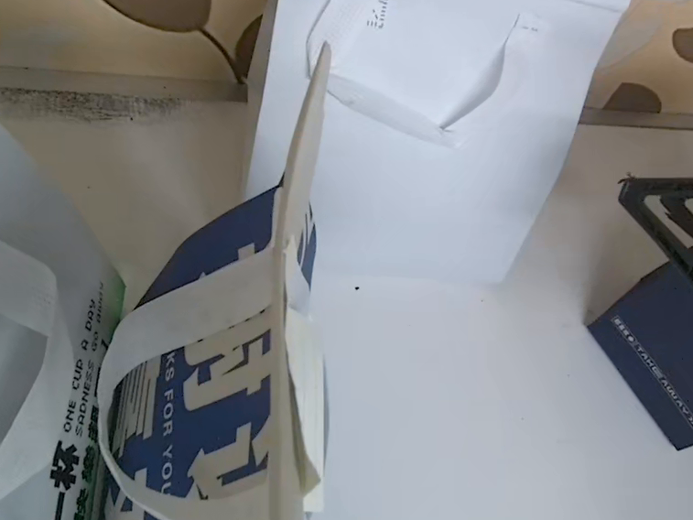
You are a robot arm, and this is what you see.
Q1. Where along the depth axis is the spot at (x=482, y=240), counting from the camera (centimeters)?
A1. ~48.3 cm.

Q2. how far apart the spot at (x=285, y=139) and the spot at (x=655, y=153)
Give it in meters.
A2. ~0.498 m.

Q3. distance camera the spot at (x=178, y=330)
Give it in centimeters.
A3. ~29.8 cm.

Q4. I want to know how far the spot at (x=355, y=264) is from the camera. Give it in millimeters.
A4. ~485 mm.

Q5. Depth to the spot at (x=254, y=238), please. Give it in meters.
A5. ~0.289 m.

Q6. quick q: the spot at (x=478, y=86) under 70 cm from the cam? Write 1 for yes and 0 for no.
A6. 1

